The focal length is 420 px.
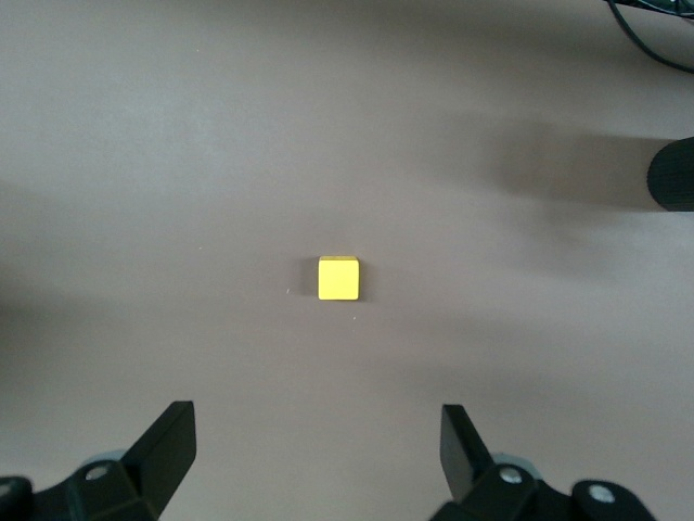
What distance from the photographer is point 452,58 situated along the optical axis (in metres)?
0.537

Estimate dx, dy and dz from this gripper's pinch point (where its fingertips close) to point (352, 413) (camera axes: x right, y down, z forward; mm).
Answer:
(15, 152, 426)

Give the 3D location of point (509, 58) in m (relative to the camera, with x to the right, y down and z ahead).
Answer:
(0.206, -0.263, 0.537)

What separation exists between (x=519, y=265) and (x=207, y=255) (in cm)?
42.2

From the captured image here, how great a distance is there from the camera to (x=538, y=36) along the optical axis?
535mm

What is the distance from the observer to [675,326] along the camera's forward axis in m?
0.580

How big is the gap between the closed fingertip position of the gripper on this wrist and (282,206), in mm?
422

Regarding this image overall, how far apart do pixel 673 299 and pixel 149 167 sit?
734mm

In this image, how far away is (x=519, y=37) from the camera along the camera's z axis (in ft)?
1.754

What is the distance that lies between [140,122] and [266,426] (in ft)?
1.456

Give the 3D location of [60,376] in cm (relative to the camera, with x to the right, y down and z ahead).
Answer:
(-40.4, 15.9, 57.9)

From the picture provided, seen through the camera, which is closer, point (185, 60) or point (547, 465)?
point (185, 60)

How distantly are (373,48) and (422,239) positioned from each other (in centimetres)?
25.4

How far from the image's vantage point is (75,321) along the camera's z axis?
1.872 feet

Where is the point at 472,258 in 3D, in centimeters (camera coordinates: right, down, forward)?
(16.5, -0.4, 56.7)

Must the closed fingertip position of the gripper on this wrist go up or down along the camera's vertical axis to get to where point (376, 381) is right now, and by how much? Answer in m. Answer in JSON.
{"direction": "down", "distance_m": 0.106}

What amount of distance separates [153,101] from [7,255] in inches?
11.35

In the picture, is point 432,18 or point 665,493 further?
point 665,493

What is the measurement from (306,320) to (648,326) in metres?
0.477

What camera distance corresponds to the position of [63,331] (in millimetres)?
572

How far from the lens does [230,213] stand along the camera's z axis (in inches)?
21.91

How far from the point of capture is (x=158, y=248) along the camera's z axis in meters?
0.561

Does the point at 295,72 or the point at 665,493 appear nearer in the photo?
the point at 295,72

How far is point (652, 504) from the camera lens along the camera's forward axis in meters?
0.610

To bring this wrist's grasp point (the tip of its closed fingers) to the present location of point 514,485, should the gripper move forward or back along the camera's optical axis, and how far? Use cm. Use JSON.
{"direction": "back", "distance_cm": 6.4}
